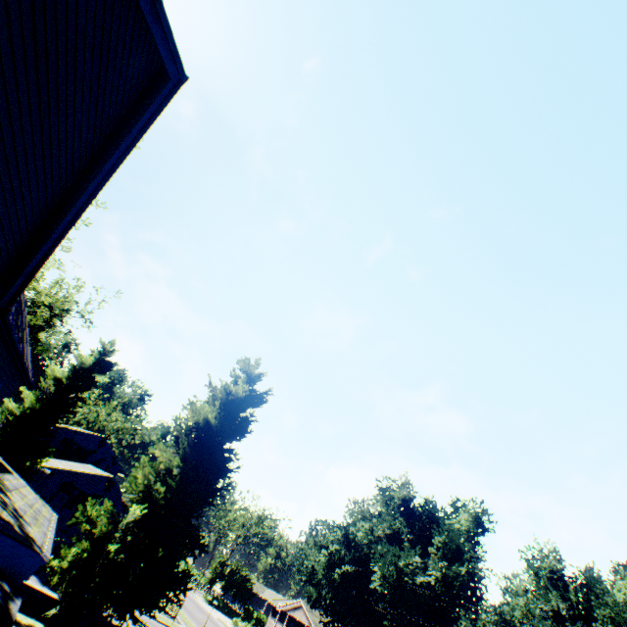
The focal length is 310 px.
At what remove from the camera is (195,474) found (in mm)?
18547

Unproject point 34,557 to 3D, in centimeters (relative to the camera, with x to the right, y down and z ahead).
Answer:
(-553, 485, 621)

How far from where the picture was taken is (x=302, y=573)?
44500 mm

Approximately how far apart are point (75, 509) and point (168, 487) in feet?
75.1

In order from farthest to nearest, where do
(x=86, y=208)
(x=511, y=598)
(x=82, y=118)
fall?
1. (x=511, y=598)
2. (x=86, y=208)
3. (x=82, y=118)

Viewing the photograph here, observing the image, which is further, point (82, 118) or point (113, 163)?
point (113, 163)

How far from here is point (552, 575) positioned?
143 ft

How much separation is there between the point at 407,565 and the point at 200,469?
27143mm

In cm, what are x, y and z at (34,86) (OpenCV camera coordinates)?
(-424, -345, 477)

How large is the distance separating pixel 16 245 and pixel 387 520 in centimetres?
4556

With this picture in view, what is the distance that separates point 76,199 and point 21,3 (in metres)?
3.75

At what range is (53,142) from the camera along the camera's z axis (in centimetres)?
582

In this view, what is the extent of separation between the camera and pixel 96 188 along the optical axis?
23.4ft

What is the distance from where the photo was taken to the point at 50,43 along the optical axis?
449cm

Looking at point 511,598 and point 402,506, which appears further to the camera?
point 511,598

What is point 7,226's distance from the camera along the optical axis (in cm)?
646

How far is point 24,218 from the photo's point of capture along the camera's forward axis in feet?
22.0

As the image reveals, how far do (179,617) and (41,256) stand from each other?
3914cm

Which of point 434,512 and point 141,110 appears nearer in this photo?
point 141,110

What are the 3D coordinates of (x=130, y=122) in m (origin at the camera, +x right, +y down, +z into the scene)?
(-3.98, -4.15, 6.82)

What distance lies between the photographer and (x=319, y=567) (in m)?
36.8

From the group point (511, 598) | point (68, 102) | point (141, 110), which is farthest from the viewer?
point (511, 598)

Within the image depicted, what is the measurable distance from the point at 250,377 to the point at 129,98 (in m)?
18.6
